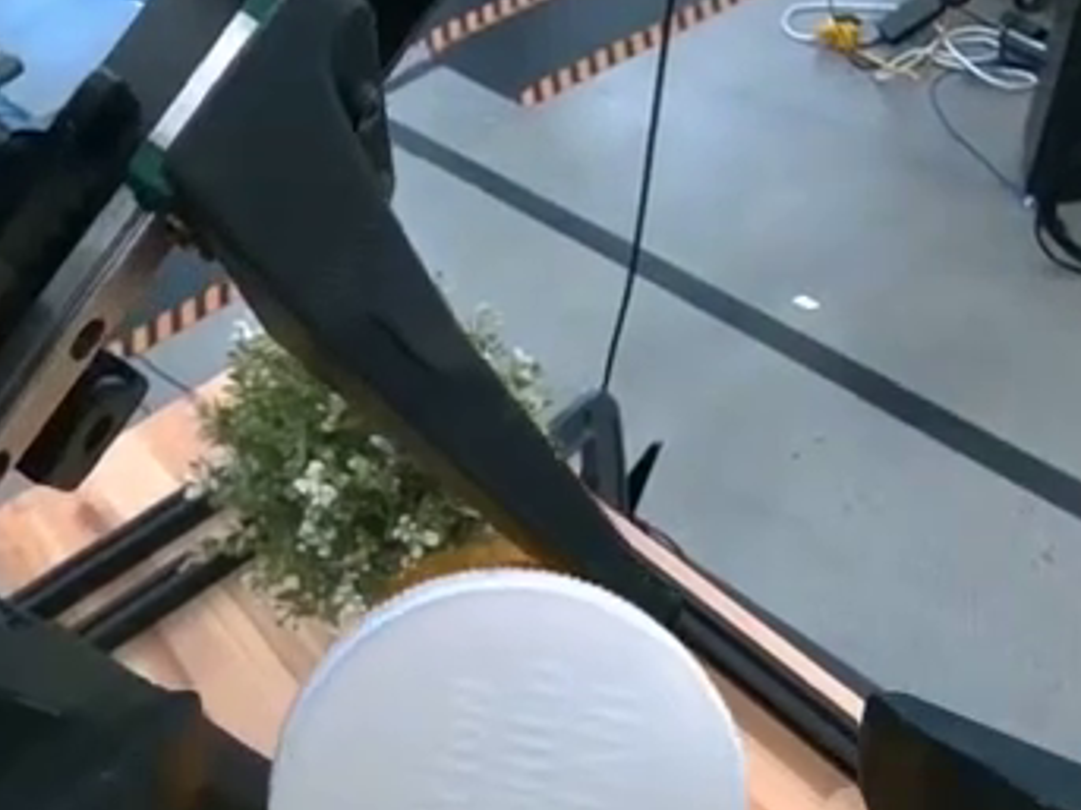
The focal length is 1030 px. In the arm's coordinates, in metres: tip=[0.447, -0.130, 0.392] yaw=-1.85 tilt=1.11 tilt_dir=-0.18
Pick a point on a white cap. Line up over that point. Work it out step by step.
White cap: pixel (505, 773)
Where the gripper would land: (544, 726)
Error right in the picture ≈ -0.004 m
Error up in the picture ≈ -0.009 m
Picture right, in the arm's axes = (cos(yaw), sin(yaw)) = (cos(-1.85), sin(-1.85)) = (-0.276, -0.961)
Picture up, in the arm's axes = (-sin(yaw), cos(yaw)) = (0.961, -0.276)
Move = error right × picture right + error up × picture up = -0.004 × (-0.276, -0.961) + (-0.009) × (0.961, -0.276) = (-0.008, 0.006) m
Target = tip + move = (0.447, -0.130) + (-0.008, 0.006) = (0.439, -0.124) m
Distance to move = √((-0.008)² + 0.006²) = 0.010 m
Lined up before the move (within 0.02 m)? 0.010 < 0.02, so yes
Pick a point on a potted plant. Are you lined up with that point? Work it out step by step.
Potted plant: pixel (345, 518)
Where the gripper would land: (544, 726)
Error right in the picture ≈ -0.104 m
Error up in the picture ≈ 0.267 m
Picture right, in the arm's axes = (cos(yaw), sin(yaw)) = (cos(-1.85), sin(-1.85)) = (-0.276, -0.961)
Picture up, in the arm's axes = (-sin(yaw), cos(yaw)) = (0.961, -0.276)
Move = error right × picture right + error up × picture up = -0.104 × (-0.276, -0.961) + 0.267 × (0.961, -0.276) = (0.285, 0.026) m
Target = tip + move = (0.447, -0.130) + (0.285, 0.026) = (0.732, -0.104) m
Distance to move = √(0.285² + 0.026²) = 0.286 m
Lined up (within 0.02 m)? 0.286 ≥ 0.02, so no
